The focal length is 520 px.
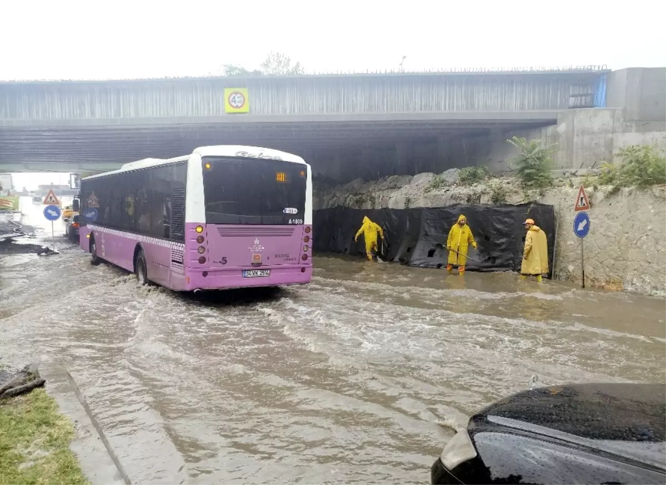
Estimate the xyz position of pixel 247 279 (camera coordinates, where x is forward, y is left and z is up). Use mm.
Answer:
(10062, 1658, -708)

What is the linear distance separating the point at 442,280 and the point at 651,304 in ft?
16.0

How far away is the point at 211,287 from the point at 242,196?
5.89 ft

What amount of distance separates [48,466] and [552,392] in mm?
3281

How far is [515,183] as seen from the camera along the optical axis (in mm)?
15336

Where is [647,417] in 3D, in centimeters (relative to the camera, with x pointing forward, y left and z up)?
(242, -146, -81)

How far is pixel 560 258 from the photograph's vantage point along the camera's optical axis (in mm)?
13227

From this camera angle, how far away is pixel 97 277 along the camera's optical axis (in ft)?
46.4

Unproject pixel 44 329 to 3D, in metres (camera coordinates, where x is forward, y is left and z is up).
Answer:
(8.08, 4.48, -1.34)

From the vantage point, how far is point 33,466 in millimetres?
3510

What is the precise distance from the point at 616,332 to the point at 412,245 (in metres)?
9.51

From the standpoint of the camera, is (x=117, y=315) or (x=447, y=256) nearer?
(x=117, y=315)

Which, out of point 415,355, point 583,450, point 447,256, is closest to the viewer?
point 583,450

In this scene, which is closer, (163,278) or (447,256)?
(163,278)

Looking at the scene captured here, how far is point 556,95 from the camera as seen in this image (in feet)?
61.0

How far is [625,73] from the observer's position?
15906 mm

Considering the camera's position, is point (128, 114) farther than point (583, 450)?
Yes

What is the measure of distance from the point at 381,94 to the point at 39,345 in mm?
15428

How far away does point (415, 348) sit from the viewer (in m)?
7.15

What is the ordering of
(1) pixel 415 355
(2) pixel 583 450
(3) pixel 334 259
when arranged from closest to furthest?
(2) pixel 583 450
(1) pixel 415 355
(3) pixel 334 259

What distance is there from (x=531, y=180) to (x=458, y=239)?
2.65 m

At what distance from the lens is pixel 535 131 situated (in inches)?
675

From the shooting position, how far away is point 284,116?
18.4 meters
